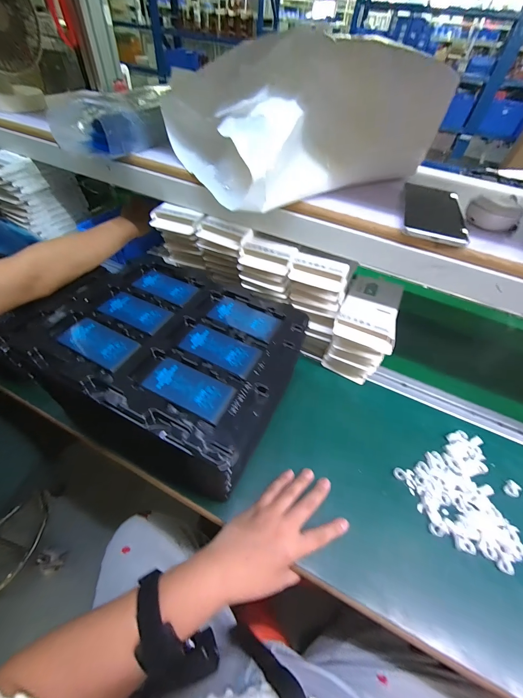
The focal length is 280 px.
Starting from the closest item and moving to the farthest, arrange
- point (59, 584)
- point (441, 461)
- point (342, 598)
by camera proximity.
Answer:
point (342, 598)
point (441, 461)
point (59, 584)

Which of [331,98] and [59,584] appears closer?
[331,98]

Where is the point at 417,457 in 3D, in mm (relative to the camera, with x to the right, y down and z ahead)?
(223, 156, 411)

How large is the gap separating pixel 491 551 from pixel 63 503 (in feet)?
3.419

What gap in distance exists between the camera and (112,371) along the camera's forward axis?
0.924ft

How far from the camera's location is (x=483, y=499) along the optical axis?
1.237 ft

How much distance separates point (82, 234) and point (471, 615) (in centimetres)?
72.7

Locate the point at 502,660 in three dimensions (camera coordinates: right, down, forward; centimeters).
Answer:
(24.0, 31.1, 28.7)

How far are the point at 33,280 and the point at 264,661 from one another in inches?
22.06

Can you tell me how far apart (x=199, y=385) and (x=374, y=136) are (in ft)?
1.460

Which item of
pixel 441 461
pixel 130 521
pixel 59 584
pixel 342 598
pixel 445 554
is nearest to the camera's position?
pixel 342 598

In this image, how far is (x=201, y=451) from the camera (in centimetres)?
23.7

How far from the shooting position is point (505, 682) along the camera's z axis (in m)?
0.276

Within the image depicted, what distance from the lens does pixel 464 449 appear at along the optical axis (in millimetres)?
423

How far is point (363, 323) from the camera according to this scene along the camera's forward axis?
422 mm

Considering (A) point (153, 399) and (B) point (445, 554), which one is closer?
(A) point (153, 399)

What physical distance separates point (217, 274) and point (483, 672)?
58.7 cm

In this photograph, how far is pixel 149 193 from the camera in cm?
46.9

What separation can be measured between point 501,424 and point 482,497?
0.520ft

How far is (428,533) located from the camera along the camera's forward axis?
1.158 feet

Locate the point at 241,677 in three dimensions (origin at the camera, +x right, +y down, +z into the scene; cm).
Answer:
(-2.2, 35.4, 29.9)

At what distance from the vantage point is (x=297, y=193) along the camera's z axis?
1.228ft

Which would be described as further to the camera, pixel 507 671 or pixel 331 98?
pixel 331 98
